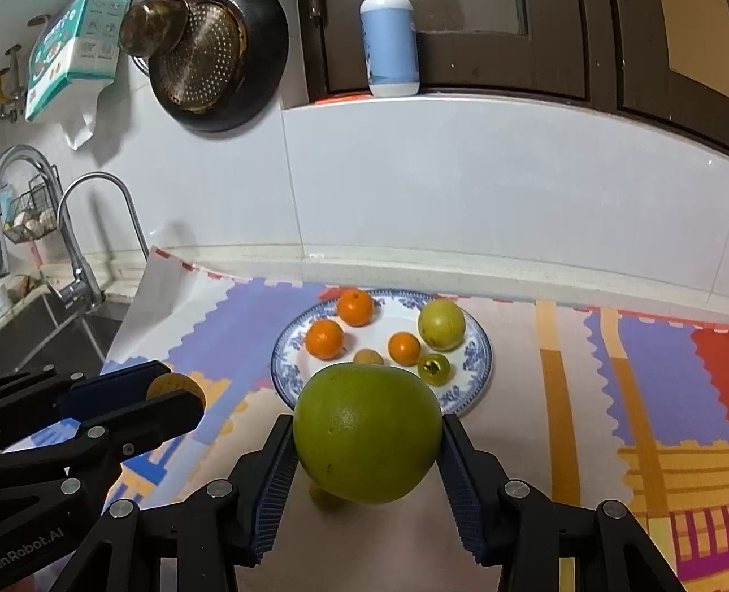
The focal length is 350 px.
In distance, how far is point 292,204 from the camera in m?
0.444

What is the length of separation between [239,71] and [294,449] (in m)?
0.397

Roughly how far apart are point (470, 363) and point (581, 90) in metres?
0.360

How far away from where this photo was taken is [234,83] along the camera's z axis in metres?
0.330

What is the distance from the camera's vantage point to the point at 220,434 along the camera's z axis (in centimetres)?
27.6

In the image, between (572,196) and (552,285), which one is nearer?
(572,196)

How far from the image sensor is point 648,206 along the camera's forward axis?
29.3 centimetres

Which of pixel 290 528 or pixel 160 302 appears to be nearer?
pixel 290 528

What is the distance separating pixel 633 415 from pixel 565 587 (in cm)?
18.0

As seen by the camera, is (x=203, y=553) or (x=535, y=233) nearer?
(x=203, y=553)

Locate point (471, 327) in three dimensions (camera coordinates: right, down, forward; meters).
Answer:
(0.114, 0.032, 0.359)

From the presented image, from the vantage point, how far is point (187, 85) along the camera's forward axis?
0.340 metres

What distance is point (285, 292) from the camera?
471 mm

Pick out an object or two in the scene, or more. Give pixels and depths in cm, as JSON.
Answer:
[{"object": "large green fruit", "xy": [366, 442], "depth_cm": 8.7}, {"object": "faucet", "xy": [79, 255], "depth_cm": 52.7}, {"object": "plate", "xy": [481, 374], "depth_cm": 29.7}]

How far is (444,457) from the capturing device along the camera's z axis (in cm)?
9.7

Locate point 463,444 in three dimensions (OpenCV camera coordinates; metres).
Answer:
(0.029, 0.042, 0.091)

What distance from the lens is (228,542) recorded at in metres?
0.058

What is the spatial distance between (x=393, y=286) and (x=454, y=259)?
85 millimetres
